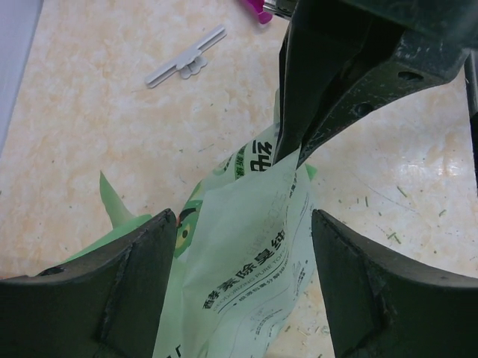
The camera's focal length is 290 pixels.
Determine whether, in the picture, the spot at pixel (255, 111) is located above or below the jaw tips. above
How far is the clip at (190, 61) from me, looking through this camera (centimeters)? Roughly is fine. 43
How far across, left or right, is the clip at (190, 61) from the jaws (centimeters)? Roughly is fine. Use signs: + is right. -8
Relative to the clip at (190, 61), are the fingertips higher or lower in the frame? lower
